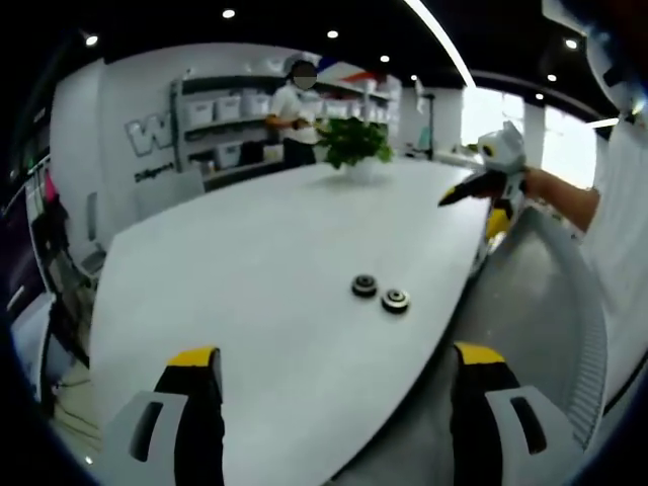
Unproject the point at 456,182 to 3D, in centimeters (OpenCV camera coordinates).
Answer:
(72.4, -38.0, 105.9)

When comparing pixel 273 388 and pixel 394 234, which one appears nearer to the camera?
pixel 273 388

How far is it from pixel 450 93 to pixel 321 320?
18.808ft

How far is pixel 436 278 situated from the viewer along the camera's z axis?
0.37m

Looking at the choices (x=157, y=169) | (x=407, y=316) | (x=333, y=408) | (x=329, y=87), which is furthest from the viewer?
(x=329, y=87)

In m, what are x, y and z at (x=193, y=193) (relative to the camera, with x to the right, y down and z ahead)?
(-0.805, -0.319, 1.051)

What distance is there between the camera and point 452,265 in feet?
1.31

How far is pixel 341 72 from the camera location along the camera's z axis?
2943 mm

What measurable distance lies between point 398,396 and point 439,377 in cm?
6.6

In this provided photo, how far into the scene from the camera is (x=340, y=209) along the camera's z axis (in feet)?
2.24

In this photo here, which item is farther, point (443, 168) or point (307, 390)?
point (443, 168)

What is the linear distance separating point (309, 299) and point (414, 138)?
5.32 metres

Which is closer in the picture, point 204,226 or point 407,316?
point 407,316

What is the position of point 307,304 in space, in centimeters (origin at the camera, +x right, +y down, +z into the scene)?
(-3.8, 8.9, 33.2)

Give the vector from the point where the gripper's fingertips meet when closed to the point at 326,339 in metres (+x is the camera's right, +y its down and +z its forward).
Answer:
(-0.010, 0.065, 0.157)

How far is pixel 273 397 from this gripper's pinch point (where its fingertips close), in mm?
157

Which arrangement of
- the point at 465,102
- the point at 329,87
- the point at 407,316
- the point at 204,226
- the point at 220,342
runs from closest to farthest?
1. the point at 220,342
2. the point at 407,316
3. the point at 204,226
4. the point at 329,87
5. the point at 465,102

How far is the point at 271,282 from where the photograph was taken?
378 millimetres

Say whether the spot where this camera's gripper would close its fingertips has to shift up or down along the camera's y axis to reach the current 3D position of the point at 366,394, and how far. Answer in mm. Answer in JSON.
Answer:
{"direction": "down", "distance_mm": 107}

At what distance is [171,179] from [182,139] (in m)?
0.97

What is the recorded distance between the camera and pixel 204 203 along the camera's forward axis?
2.819 ft

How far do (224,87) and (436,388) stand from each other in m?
2.94

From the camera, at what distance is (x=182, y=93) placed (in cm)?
148.9

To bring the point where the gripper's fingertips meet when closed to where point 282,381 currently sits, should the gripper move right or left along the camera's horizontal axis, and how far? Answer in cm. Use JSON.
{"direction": "left", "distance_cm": 6.1}

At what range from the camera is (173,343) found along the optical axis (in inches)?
9.69

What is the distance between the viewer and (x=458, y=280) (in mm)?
360

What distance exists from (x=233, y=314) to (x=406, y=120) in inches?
218.70
